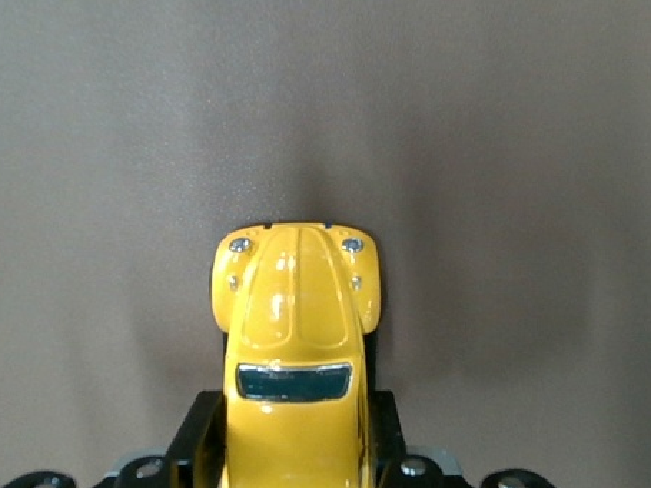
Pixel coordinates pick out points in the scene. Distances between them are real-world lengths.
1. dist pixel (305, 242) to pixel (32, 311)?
9.1 cm.
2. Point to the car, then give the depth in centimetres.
(296, 332), 14.1 cm
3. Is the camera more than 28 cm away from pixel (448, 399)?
No.
